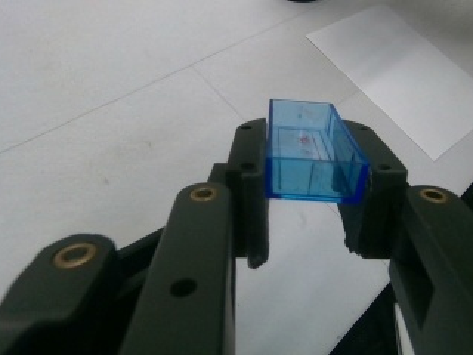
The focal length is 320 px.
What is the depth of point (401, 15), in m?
0.31
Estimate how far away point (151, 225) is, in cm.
17.4
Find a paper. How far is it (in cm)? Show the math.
Position in the image: (427, 95)
Edges: (350, 18), (468, 132)
Apparent size = sqrt((468 - 350)^2 + (132 - 18)^2) = 164 px
Actual size ≈ 14.5 cm
Depth = focal length * actual size / apparent size = 320 * 14.5 / 164 = 28.3 cm
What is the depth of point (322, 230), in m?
0.19
